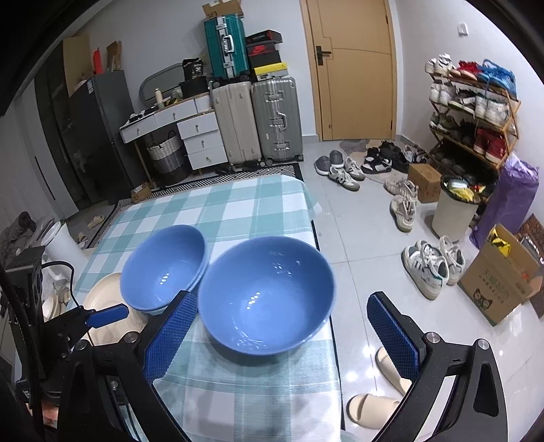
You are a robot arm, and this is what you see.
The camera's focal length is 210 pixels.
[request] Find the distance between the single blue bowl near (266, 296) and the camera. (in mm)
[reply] 339 mm
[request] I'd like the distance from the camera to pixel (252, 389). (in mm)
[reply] 246 mm
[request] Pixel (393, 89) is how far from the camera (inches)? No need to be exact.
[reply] 73 in
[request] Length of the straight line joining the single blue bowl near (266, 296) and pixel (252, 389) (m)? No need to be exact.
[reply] 0.16 m
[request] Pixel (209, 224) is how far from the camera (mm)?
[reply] 553 mm
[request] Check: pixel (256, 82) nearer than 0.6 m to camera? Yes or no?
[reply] no
